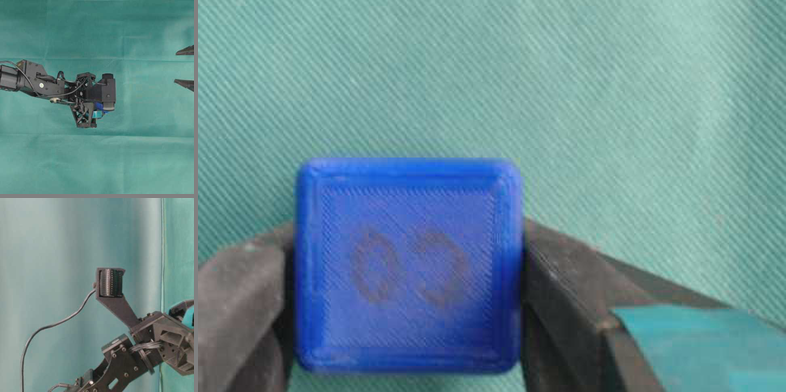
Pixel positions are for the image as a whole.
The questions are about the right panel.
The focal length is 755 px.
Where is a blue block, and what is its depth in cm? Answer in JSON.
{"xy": [407, 265], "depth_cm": 13.6}
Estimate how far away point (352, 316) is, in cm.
13.6
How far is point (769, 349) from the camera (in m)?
0.09
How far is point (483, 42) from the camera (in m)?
0.18
